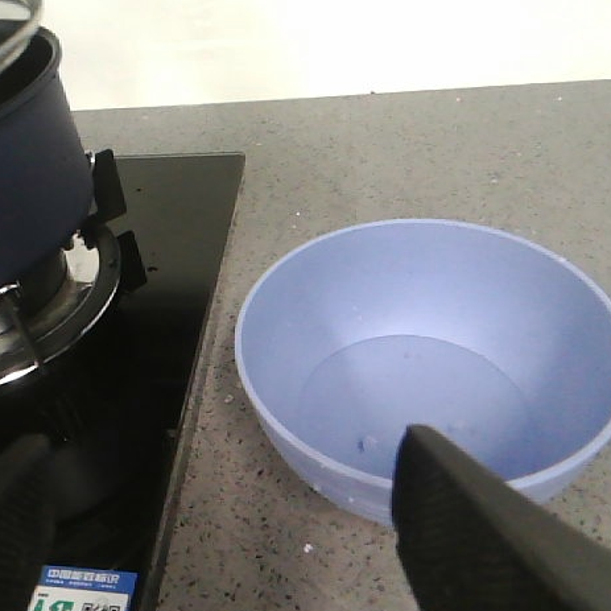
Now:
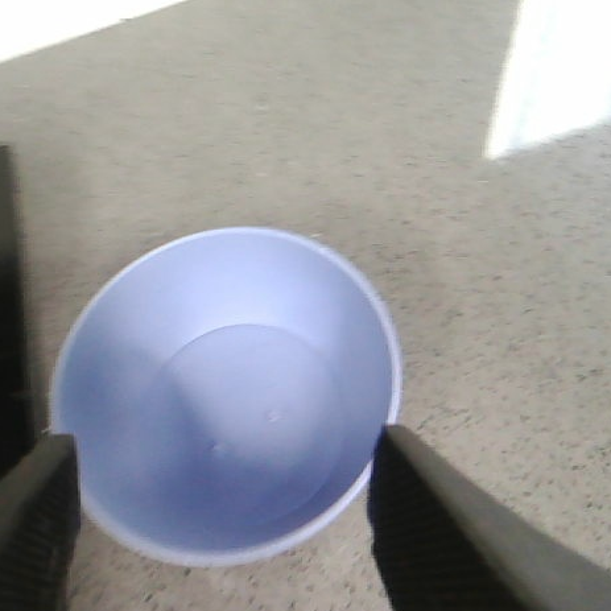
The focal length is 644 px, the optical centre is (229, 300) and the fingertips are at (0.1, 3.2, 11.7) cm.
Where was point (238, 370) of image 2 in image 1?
[416, 377]
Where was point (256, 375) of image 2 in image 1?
[436, 388]
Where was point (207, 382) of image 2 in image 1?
[380, 378]
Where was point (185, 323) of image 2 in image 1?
[373, 317]
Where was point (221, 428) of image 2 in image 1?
[385, 424]
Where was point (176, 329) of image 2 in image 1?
[363, 318]
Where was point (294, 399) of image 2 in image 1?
[479, 421]
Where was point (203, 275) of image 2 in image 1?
[407, 271]
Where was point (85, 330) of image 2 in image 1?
[274, 279]
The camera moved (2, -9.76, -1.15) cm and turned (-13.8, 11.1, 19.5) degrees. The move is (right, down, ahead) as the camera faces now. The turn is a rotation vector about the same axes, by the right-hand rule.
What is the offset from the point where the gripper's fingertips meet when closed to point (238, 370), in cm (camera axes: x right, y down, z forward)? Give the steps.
Same point in image 1: (416, 377)
Lens distortion: small
Corrected for the turn = (416, 377) rotated by (13.8, -11.1, -19.5) degrees = (278, 179)
Parallax in y = 179 − 370 = -191 px
Pixels from centre = 179 − 300 = -121 px
Depth = (focal length × move down − pixels from centre × move ahead) ÷ parallax = (644 × (-9.76) − (-121) × (-1.15)) ÷ (-191) = (-6285.44 − 139.15) ÷ (-191) = -6424.59 ÷ (-191) = 33.6 cm
Right of the camera = (x − centre x) × depth ÷ focal length = (238 − 229) × 33.6 ÷ 644 = 0.5 cm
Down from the camera = (y − centre y) × depth ÷ focal length = (370 − 300) × 33.6 ÷ 644 = 3.7 cm
From the fingertips = (right, down, depth) − fingertips = (0.5, 3.7, 33.6) − (0.1, 3.2, 11.7) = (0.4, 0.5, 21.9) cm
Between the fingers? no
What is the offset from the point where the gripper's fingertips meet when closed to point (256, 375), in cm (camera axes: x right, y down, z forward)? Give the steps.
Same point in image 1: (436, 388)
Lens distortion: small
Corrected for the turn = (436, 388) rotated by (13.8, -11.1, -19.5) degrees = (298, 183)
Parallax in y = 183 − 375 = -192 px
Pixels from centre = 183 − 300 = -117 px
Depth = (focal length × move down − pixels from centre × move ahead) ÷ parallax = (644 × (-9.76) − (-117) × (-1.15)) ÷ (-192) = (-6285.44 − 134.55) ÷ (-192) = -6419.99 ÷ (-192) = 33.4 cm
Right of the camera = (x − centre x) × depth ÷ focal length = (256 − 229) × 33.4 ÷ 644 = 1.4 cm
Down from the camera = (y − centre y) × depth ÷ focal length = (375 − 300) × 33.4 ÷ 644 = 3.9 cm
From the fingertips = (right, down, depth) − fingertips = (1.4, 3.9, 33.4) − (0.1, 3.2, 11.7) = (1.3, 0.7, 21.7) cm
Between the fingers? no
